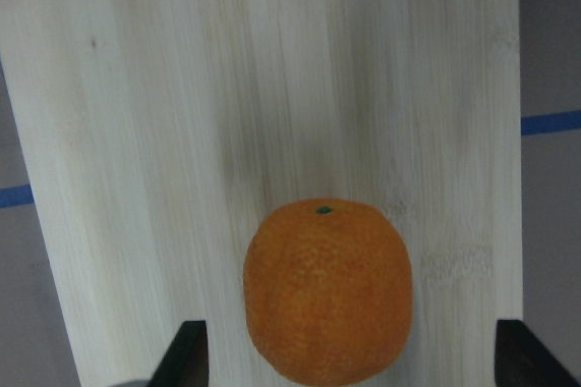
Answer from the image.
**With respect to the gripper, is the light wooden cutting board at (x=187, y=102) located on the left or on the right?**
left

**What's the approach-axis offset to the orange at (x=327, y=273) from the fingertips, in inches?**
0.7

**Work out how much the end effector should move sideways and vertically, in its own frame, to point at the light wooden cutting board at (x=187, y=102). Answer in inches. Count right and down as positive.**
(-2.8, -3.1)

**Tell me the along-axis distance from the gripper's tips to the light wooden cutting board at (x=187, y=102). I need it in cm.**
7.2

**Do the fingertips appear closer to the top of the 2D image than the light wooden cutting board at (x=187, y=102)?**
no

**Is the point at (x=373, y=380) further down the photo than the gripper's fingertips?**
yes

